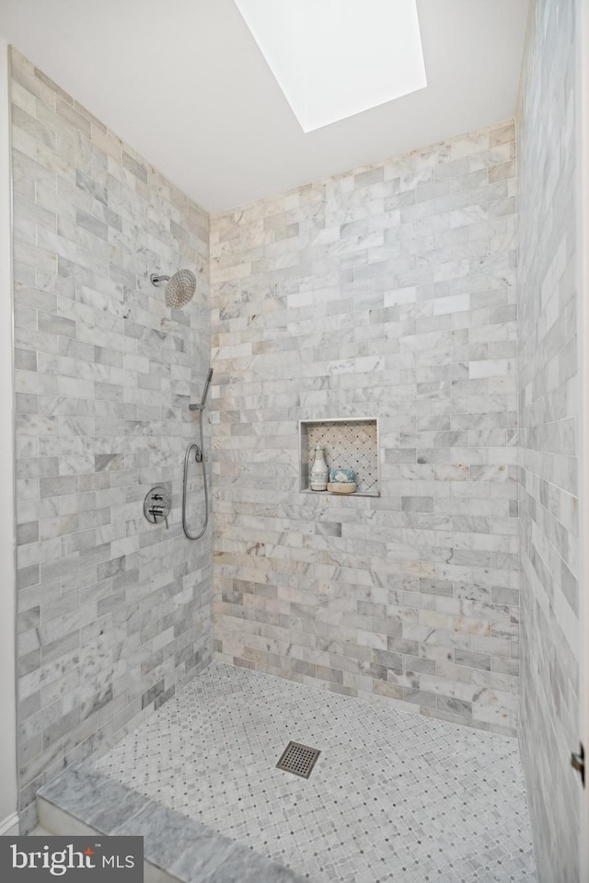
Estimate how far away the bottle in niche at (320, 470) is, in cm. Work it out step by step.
Endpoints: (320, 444), (317, 491)
Real size ≈ 26.6 cm
Apparent size = √((320 − 317)² + (491 − 444)²) = 47 px
Focal length ≈ 400 px
Distance = focal length × real size ÷ apparent size = 400 × 26.6 ÷ 47 = 226.4 cm
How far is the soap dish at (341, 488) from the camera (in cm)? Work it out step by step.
Endpoints: (326, 488), (356, 488)
Real size ≈ 16.2 cm
Apparent size = 356 − 326 = 30 px
Distance = focal length × real size ÷ apparent size = 400 × 16.2 ÷ 30 = 216.0 cm
